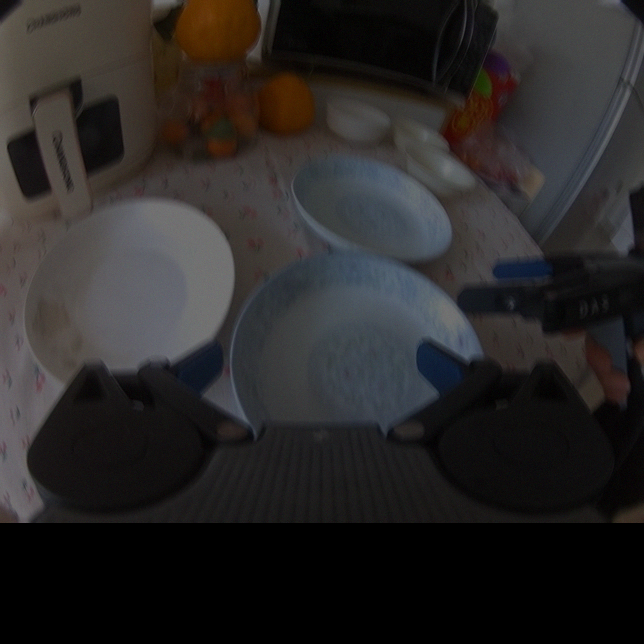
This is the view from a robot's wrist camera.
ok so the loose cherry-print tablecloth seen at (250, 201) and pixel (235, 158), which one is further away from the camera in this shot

pixel (235, 158)

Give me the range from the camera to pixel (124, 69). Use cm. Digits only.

19.2

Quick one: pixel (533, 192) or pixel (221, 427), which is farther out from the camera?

pixel (533, 192)

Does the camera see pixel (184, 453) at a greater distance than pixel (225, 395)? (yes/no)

No.

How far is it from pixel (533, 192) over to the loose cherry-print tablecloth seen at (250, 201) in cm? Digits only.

91.7

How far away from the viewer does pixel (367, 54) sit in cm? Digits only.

41.8

